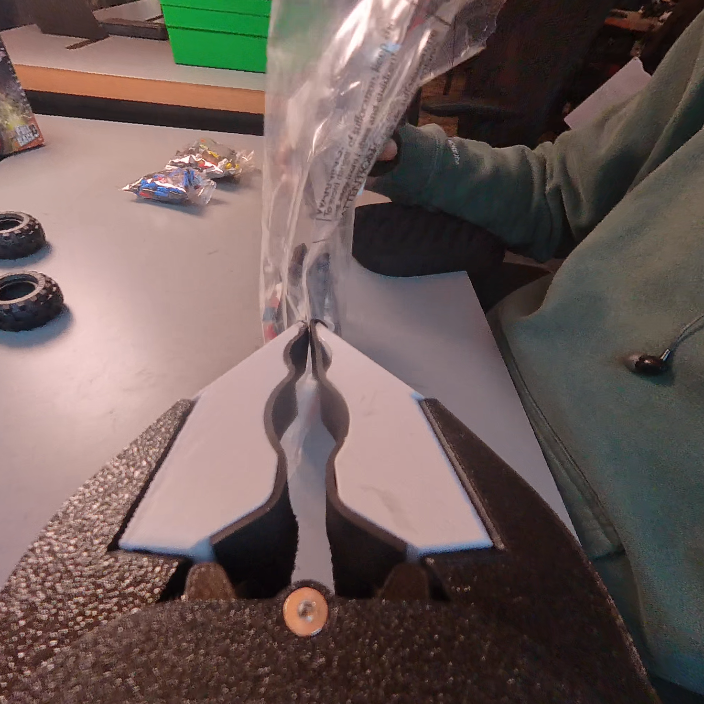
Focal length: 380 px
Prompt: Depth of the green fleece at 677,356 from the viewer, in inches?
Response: 9.3 in

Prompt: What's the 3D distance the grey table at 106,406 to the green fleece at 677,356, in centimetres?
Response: 35.0 cm

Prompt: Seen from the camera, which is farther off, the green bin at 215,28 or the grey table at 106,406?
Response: the green bin

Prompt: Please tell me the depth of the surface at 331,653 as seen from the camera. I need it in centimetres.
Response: 4.7 cm

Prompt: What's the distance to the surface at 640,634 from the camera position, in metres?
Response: 0.218 m

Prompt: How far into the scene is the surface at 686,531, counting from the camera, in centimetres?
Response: 20.7 cm

